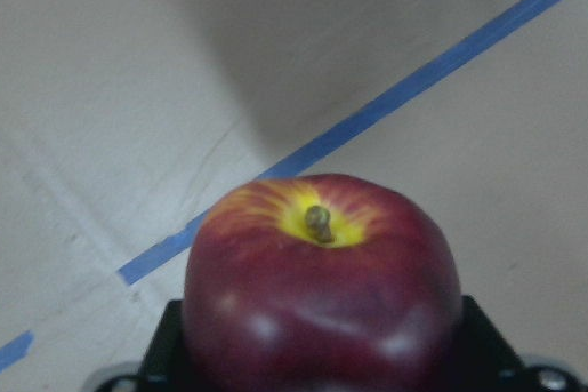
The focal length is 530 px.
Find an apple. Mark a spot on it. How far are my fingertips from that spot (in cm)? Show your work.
Where the fingertips would meet: at (318, 323), depth ~ 16.0 cm
Apple: at (323, 296), depth ~ 11.3 cm
Ahead = object depth - fingertip depth = 11.3 - 16.0 = -4.7 cm
Right of the fingertips ~ -0.2 cm
Down from the fingertips ~ -2.3 cm
Straight-line distance = sqrt(ahead**2 + right**2 + down**2) = sqrt((-4.7)**2 + (-0.2)**2 + (-2.3)**2) = 5.2 cm
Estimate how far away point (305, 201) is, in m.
0.14
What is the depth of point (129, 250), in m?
0.24
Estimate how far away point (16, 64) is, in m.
0.21
